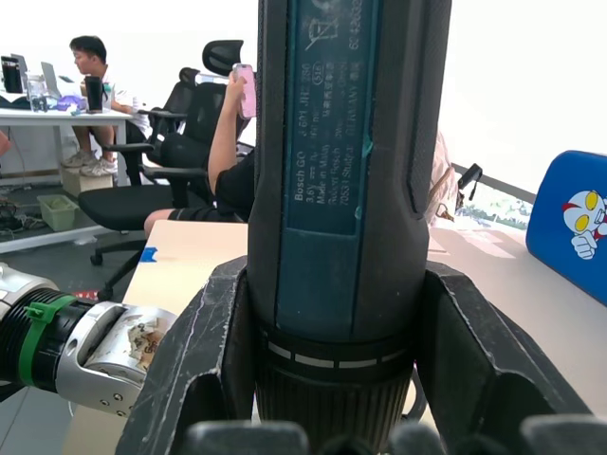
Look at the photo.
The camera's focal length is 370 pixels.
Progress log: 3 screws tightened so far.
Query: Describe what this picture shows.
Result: A gripper holds a dark Bosch power tool up close to the camera, with a table, office chairs and people in the room behind it.
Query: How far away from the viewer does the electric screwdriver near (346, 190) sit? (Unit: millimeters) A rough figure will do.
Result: 61 millimeters.
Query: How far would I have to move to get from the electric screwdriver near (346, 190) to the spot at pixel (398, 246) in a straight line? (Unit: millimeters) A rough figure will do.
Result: 14 millimeters.
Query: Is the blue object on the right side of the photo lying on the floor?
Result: No, it's not
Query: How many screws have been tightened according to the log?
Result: 3 screws
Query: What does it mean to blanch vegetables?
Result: Boil them briefly, then chill in ice water
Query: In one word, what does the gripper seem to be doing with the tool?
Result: Holding
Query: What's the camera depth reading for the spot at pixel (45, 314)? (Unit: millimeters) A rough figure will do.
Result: 207 millimeters.
